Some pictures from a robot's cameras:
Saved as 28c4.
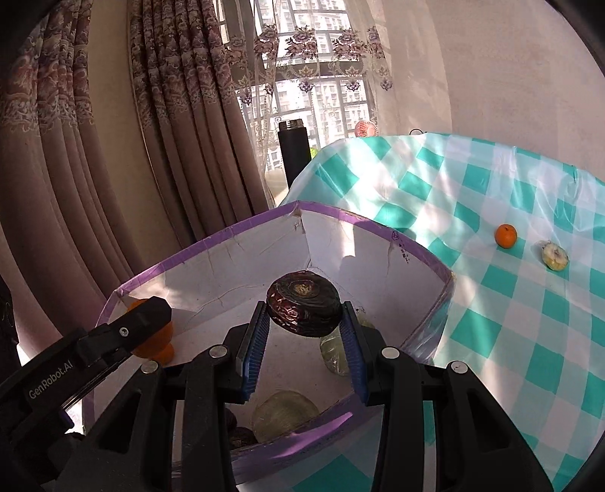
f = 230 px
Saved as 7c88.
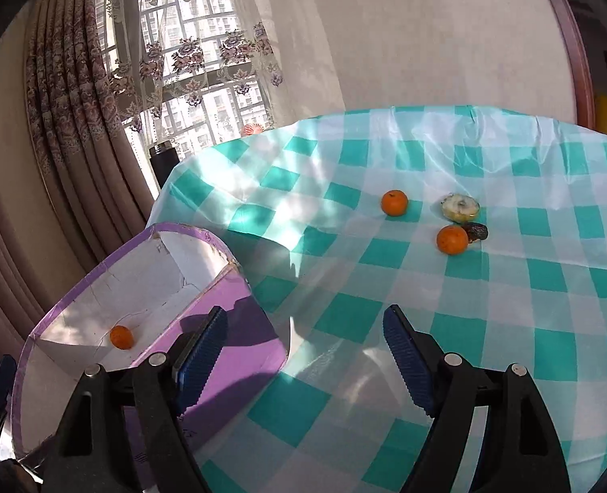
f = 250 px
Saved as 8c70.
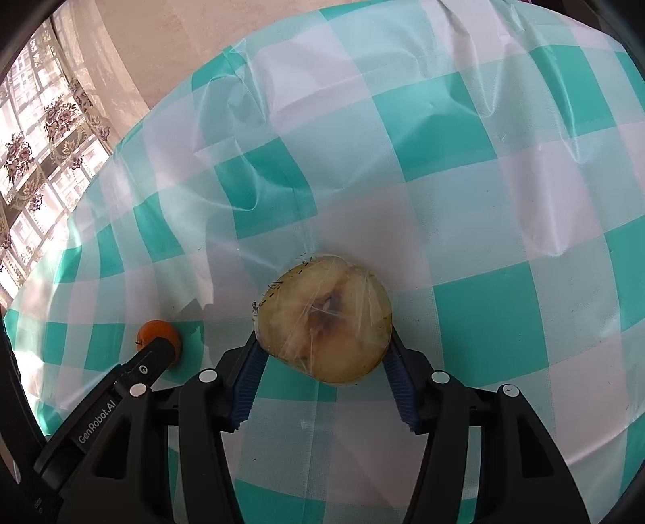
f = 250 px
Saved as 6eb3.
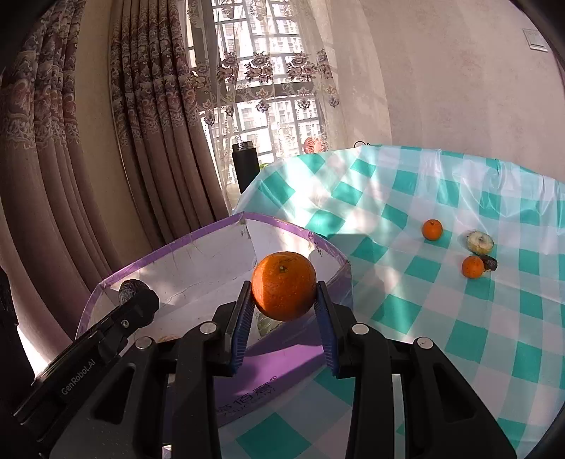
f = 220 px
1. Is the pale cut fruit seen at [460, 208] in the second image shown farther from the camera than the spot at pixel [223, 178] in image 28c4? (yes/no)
no
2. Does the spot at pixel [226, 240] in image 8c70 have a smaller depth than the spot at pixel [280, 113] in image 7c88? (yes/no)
yes
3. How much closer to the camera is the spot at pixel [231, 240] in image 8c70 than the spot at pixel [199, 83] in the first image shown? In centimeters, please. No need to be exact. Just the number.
40
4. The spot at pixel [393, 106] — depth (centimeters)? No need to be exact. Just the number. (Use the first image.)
94
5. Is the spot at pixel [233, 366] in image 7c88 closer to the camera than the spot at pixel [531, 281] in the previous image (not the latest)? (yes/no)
no
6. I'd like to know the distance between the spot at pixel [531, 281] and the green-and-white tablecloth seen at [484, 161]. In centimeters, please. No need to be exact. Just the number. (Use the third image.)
7
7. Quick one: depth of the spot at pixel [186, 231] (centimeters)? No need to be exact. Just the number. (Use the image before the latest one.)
17
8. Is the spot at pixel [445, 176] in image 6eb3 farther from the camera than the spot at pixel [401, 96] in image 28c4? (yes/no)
no
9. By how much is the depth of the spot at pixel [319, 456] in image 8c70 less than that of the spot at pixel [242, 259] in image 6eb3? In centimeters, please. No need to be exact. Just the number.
31
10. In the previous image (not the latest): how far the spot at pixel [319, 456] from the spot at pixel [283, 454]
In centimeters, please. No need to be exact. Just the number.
2
